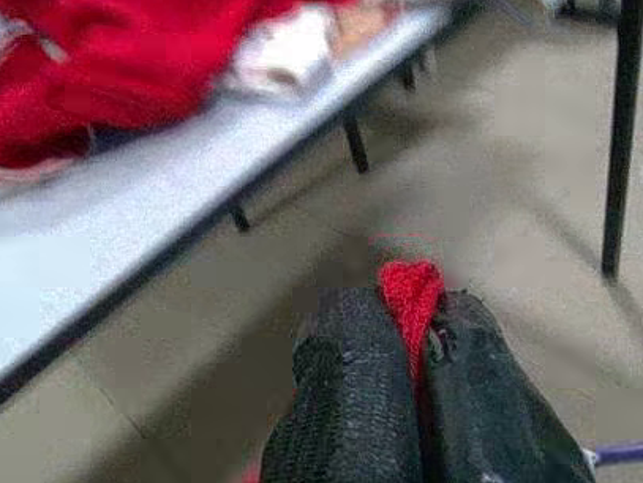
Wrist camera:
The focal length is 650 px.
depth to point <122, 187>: 36.6 cm.
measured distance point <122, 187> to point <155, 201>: 3.0 cm.
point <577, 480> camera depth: 5.9 cm.
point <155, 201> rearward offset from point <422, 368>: 27.6 cm.
